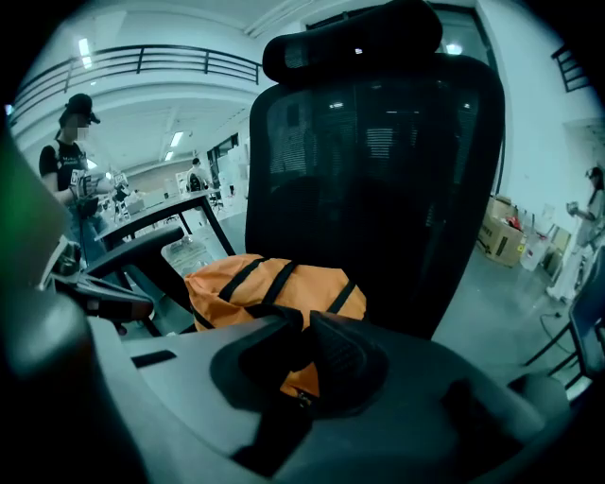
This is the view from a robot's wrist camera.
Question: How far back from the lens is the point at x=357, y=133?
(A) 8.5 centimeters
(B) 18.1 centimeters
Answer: (B) 18.1 centimeters

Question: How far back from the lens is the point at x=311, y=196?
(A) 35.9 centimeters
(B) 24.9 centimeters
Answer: (B) 24.9 centimeters

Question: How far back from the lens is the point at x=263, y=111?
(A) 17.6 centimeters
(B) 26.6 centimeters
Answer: (B) 26.6 centimeters

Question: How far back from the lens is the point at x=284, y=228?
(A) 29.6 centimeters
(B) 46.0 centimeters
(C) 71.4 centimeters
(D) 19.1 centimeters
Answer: (A) 29.6 centimeters

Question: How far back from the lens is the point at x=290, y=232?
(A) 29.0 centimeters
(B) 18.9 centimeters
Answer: (A) 29.0 centimeters

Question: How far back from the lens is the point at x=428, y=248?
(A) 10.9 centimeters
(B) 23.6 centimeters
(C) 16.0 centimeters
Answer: (C) 16.0 centimeters

